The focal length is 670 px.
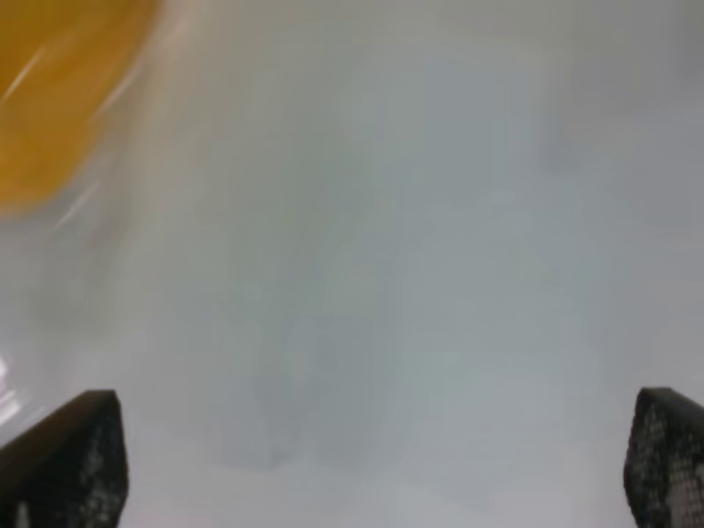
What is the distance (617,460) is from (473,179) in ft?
0.33

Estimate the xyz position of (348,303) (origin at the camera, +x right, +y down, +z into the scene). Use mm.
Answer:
(-2, 13, 226)

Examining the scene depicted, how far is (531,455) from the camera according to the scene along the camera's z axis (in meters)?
0.22

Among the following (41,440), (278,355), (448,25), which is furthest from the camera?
(278,355)

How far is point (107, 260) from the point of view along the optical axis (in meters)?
0.26

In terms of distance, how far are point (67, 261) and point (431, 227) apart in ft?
0.51

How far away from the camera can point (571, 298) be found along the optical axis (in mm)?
193

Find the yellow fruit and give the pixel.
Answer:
[55,88]

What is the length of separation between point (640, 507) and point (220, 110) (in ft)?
0.53

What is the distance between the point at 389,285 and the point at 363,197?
30mm

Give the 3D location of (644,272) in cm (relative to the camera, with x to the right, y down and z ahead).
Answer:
(7.8, 0.2, 18.2)

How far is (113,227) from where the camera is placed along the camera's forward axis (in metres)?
0.25

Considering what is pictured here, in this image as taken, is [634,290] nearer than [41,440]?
No

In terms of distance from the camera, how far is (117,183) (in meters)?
0.24

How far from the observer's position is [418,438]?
0.24m

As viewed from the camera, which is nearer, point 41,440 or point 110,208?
point 41,440

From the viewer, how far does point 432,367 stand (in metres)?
0.22

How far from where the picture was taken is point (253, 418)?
26.5cm
